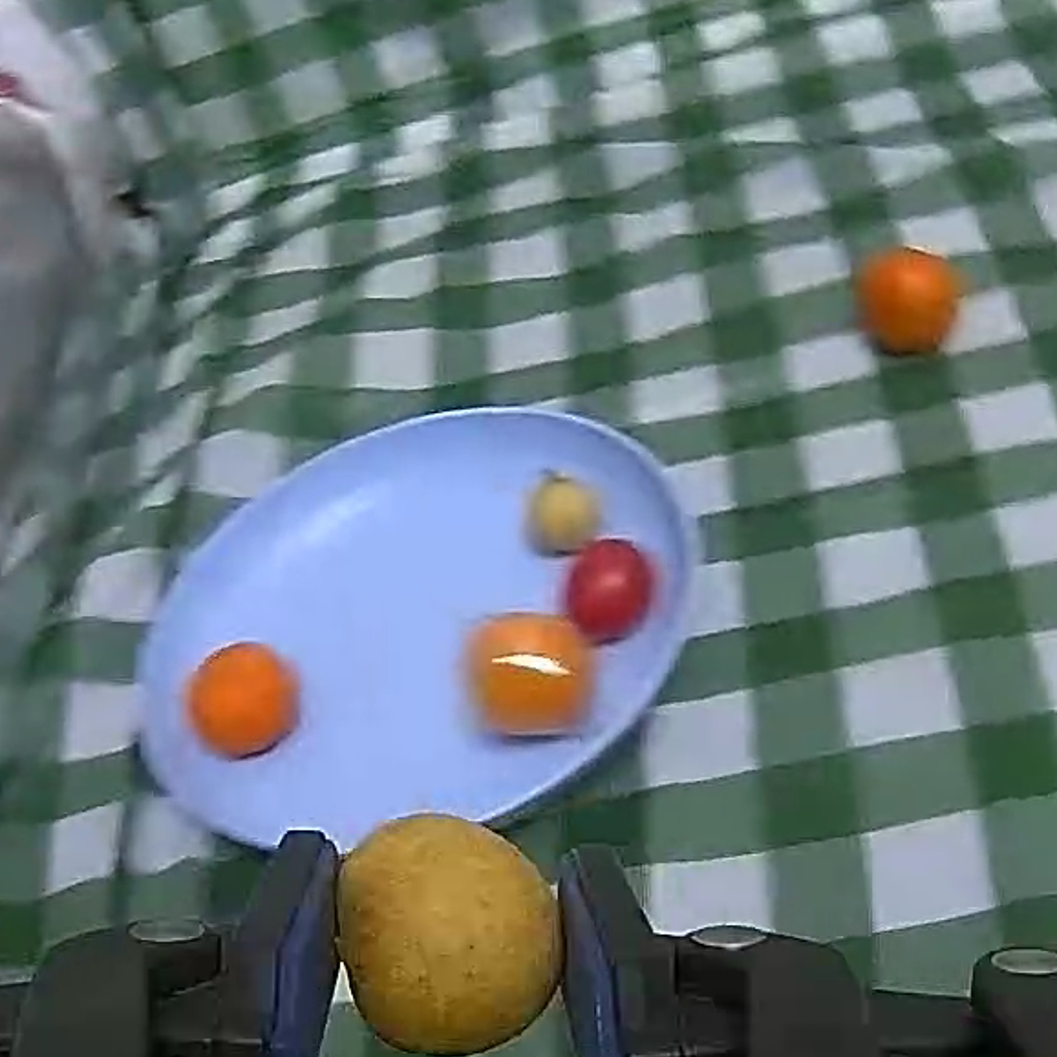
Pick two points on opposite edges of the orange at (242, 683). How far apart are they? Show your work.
Actual size: about 3.8 cm
Edge pixels: (242, 642), (242, 756)
Size in the image = 756 - 642 = 114 px
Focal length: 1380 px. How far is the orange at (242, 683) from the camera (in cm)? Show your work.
Distance = focal length * actual size / size in the image = 1380 * 3.8 / 114 = 46.0 cm
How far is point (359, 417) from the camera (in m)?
0.568
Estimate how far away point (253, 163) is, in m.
0.782
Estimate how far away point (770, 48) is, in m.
0.657
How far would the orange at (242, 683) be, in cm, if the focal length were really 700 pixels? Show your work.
Distance = focal length * actual size / size in the image = 700 * 3.8 / 114 = 23.3 cm
